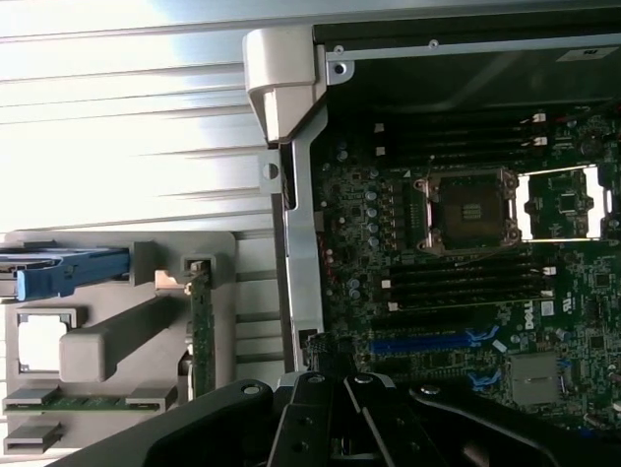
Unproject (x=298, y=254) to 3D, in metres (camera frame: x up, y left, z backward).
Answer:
(-0.011, 0.006, -0.203)

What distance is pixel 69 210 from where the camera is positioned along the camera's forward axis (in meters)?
0.369

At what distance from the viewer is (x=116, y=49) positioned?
1.193 ft

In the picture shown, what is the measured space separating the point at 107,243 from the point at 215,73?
0.621ft

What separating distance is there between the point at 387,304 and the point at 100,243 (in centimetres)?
27.2

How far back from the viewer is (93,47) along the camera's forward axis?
364 mm

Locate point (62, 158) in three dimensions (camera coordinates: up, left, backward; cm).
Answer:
(7.2, 23.8, -36.7)

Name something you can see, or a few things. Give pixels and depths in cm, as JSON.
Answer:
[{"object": "holder", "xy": [103, 342], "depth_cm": 22.7}, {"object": "memory stick", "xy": [89, 399], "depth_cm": 35.5}, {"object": "motherboard", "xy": [389, 253], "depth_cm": 35.3}, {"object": "socket", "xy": [469, 209], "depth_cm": 35.2}, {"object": "gpu", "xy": [201, 326], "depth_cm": 30.8}]

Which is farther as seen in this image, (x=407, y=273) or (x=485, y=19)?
(x=407, y=273)

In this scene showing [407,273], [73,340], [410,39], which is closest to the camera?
[410,39]

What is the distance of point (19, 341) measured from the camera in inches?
13.67

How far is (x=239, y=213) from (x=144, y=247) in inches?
3.57

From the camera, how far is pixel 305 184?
8.56 inches

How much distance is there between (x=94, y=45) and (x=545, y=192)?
443 mm

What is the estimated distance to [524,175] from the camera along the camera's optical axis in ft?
1.127

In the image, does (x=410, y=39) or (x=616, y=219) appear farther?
(x=616, y=219)

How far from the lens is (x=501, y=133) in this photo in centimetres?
35.0

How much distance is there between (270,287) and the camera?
372mm
